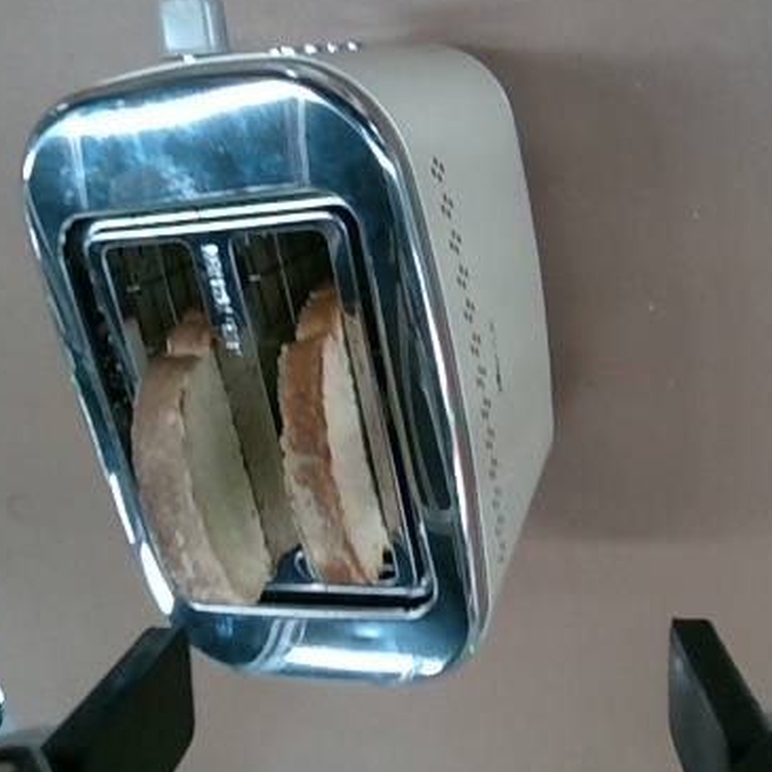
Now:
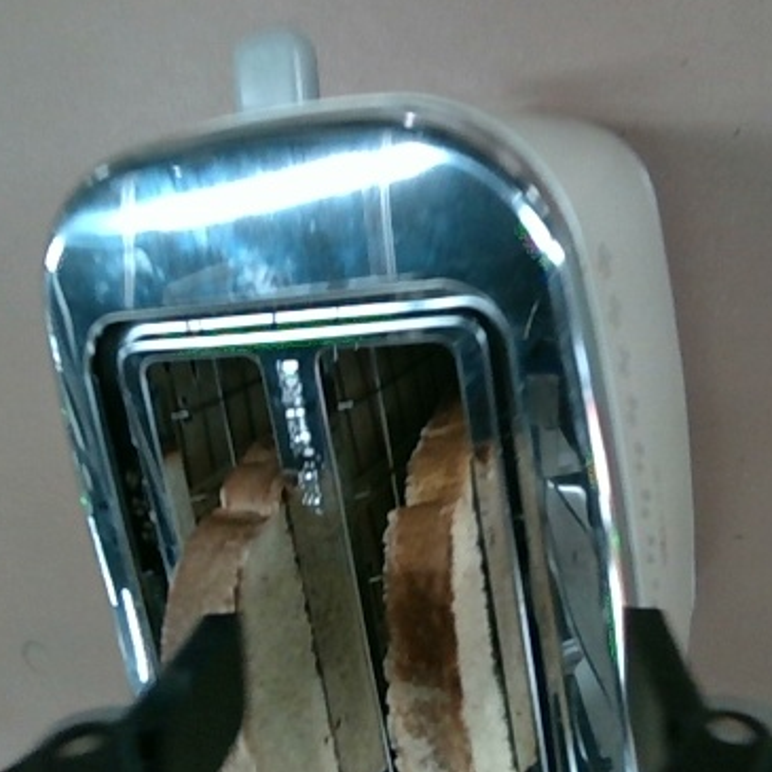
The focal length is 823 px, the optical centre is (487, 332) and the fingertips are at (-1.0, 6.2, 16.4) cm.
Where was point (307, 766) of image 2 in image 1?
[240, 527]
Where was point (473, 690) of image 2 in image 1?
[345, 463]
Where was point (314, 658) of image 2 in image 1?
[241, 458]
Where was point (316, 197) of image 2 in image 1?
[222, 127]
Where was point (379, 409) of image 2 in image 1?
[283, 280]
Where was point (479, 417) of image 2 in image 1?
[346, 283]
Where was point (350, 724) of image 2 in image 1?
[271, 507]
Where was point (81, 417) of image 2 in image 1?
[57, 293]
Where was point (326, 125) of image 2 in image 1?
[228, 75]
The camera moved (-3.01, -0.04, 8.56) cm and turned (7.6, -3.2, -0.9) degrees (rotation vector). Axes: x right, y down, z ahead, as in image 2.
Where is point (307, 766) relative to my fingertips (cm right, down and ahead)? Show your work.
Match in image 1: (240, 527)
Lens distortion: small
Corrected for the turn = (240, 527) rotated by (-7.6, 3.2, 0.9) degrees = (276, 639)
Disparity in y = 639 - 766 = -127 px
Pixels from centre = 639 - 332 = 307 px
Depth = (focal length * move down - pixels from centre * move ahead) / disparity = (823 * (-0.04) - 307 * 8.56) / (-127) = (-32.92 - 2627.92) / (-127) = -2660.84 / (-127) = 21.0 cm
Right of the camera ~ -4.6 cm
Down from the camera ~ 11.3 cm
Offset = (right, down, depth) - fingertips = (-4.6, 11.3, 21.0) - (-1.0, 6.2, 16.4) = (-3.6, 5.1, 4.6) cm
Between the fingers? no
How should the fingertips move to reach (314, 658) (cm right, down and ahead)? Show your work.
Match in image 1: (241, 458)
Lens distortion: small
Corrected for the turn = (241, 458) rotated by (-7.6, 3.2, 0.9) degrees = (281, 566)
Disparity in y = 566 - 658 = -92 px
Pixels from centre = 566 - 332 = 234 px
Depth = (focal length * move down - pixels from centre * move ahead) / disparity = (823 * (-0.04) - 234 * 8.56) / (-92) = (-32.92 - 2003.04) / (-92) = -2035.96 / (-92) = 22.1 cm
Right of the camera = (x - centre x) * depth / focal length = (314 - 487) * 22.1 / 823 = -4.6 cm
Down from the camera = (y - centre y) * depth / focal length = (658 - 332) * 22.1 / 823 = 8.8 cm
Offset = (right, down, depth) - fingertips = (-4.6, 8.8, 22.1) - (-1.0, 6.2, 16.4) = (-3.6, 2.6, 5.7) cm
Between the fingers? no
